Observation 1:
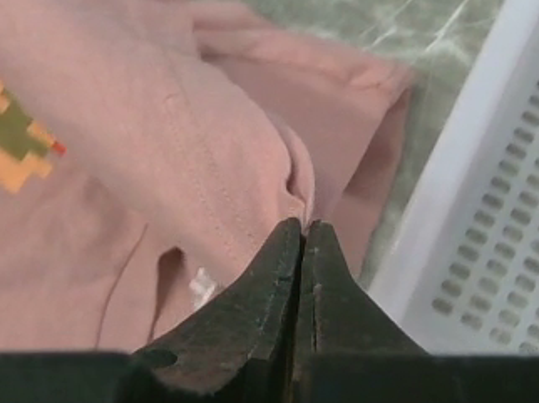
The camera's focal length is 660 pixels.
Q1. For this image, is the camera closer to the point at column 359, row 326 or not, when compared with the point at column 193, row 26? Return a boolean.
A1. True

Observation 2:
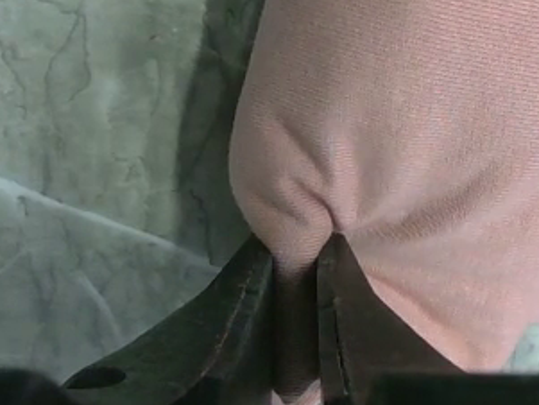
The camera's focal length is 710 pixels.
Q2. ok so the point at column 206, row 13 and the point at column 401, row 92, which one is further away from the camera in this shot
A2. The point at column 206, row 13.

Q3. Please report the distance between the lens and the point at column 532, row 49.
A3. 12.2 cm.

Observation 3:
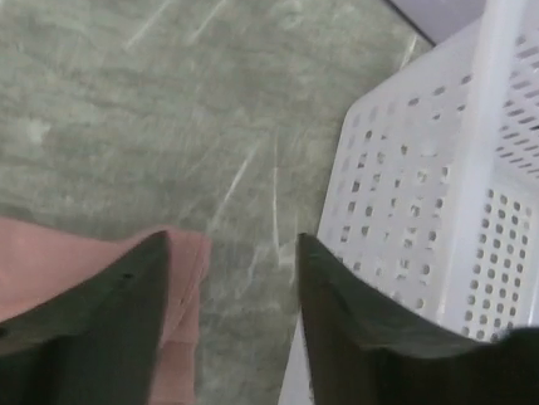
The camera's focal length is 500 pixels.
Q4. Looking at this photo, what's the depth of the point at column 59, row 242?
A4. 17.4 cm.

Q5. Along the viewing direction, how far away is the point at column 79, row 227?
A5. 17.8 cm.

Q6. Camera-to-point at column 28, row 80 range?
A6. 16.6 cm.

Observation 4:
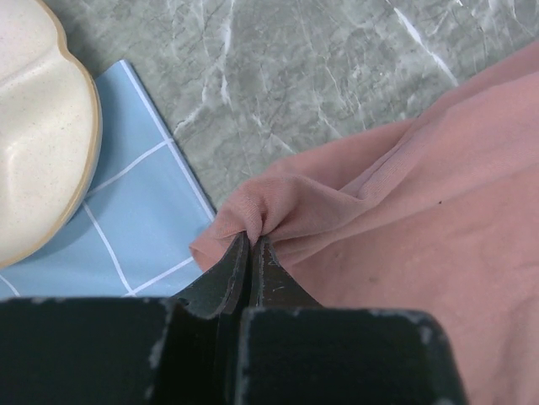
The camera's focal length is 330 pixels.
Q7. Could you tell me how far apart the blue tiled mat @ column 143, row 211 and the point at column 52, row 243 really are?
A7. 7.6 cm.

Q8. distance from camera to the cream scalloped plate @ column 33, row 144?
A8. 24.1 cm.

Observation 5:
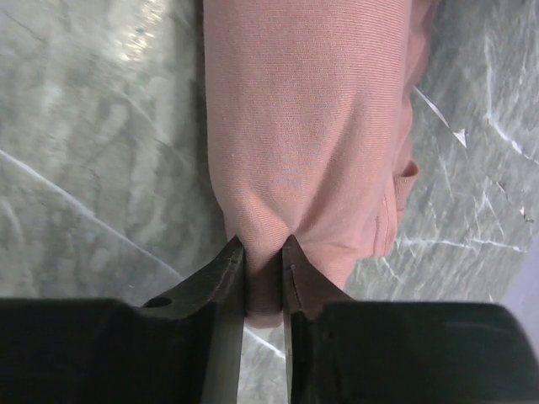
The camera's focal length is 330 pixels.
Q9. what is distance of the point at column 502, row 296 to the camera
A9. 43.6 cm.

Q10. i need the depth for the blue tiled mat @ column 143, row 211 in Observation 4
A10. 24.4 cm.

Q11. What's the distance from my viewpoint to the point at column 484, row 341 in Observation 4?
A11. 22.8 cm.

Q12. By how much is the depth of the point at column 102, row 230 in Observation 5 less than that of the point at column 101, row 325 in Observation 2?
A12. 2.5 cm.

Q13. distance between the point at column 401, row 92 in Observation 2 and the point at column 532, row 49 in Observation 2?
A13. 2.6 cm.

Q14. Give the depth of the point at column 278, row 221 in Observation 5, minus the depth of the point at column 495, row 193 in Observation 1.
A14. -19.0 cm.

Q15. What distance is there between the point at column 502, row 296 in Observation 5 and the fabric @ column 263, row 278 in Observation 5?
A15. 44.5 cm.

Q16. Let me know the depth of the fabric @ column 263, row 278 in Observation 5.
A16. 12.9 cm.

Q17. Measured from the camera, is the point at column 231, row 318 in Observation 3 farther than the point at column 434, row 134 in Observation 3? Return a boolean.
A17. True

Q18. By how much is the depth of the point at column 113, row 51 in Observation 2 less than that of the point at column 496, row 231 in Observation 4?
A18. 9.3 cm.

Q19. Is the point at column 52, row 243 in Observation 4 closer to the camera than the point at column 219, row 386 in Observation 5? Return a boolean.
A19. False

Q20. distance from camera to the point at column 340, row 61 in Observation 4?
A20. 24.2 cm.

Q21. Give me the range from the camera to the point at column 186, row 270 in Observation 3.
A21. 20.2 cm.

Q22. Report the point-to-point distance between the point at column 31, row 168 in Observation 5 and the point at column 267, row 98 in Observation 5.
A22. 8.4 cm.

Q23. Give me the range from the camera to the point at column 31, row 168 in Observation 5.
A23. 11.1 cm.

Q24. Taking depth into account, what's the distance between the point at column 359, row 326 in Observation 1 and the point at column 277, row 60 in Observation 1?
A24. 25.0 cm.

